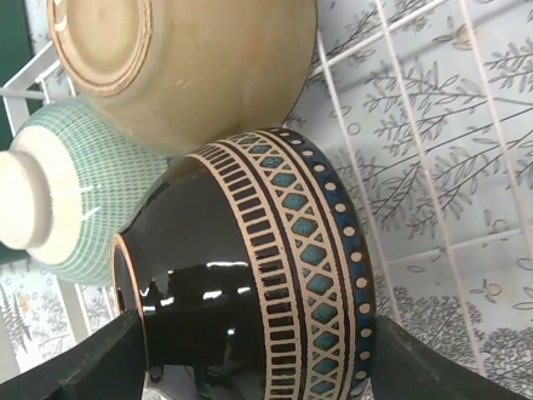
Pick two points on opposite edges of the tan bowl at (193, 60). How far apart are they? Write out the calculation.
Physical span ≈ 9.6 cm
Edge pixels: (63, 63), (309, 63)
Span in pixels = 309 - 63 = 246 px
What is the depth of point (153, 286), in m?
0.14
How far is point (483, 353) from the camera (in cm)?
21.9
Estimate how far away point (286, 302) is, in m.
0.13
